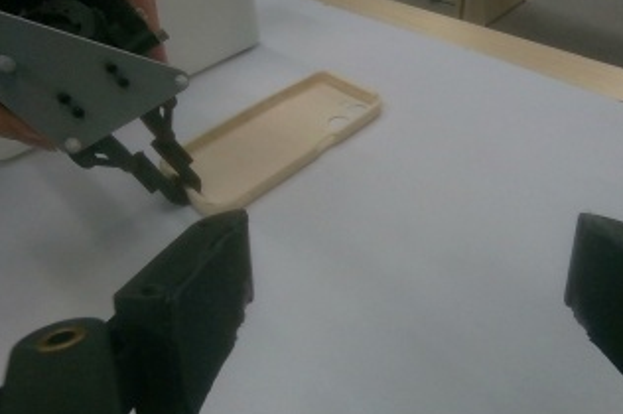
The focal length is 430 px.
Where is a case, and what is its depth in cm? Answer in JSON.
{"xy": [278, 137], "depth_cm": 33.7}
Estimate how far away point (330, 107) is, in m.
0.363
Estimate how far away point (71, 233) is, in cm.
27.7
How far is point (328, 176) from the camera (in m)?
0.305
